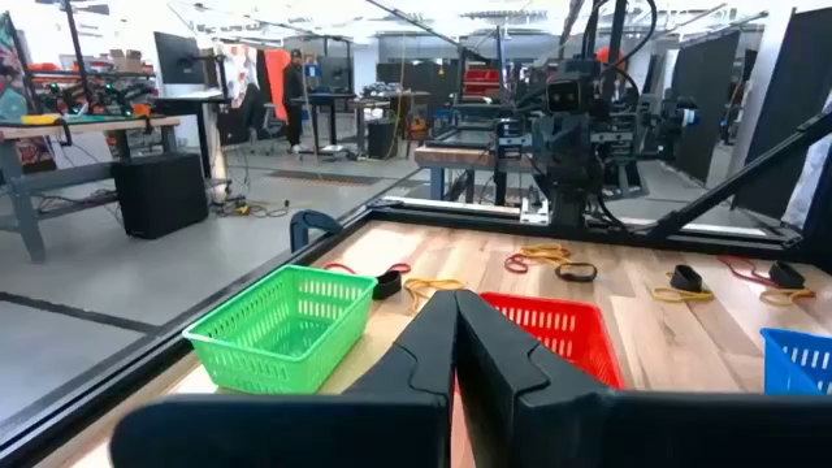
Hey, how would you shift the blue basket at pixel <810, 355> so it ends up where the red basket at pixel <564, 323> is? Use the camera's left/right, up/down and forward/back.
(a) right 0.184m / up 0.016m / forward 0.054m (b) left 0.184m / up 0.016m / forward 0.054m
(b)
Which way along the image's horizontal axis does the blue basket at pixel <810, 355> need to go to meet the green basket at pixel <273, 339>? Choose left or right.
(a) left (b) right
(a)
